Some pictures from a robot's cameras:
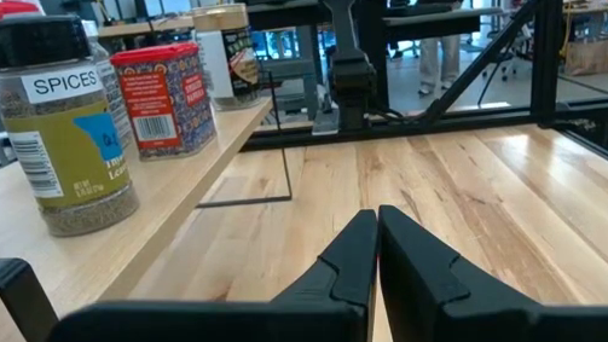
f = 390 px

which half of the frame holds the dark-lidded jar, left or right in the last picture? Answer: left
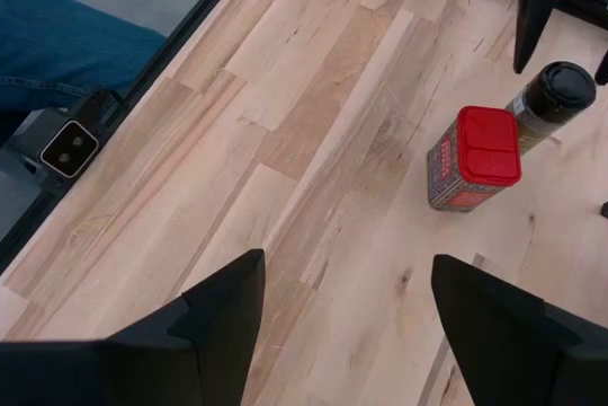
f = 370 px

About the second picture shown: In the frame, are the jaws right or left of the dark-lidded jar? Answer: left
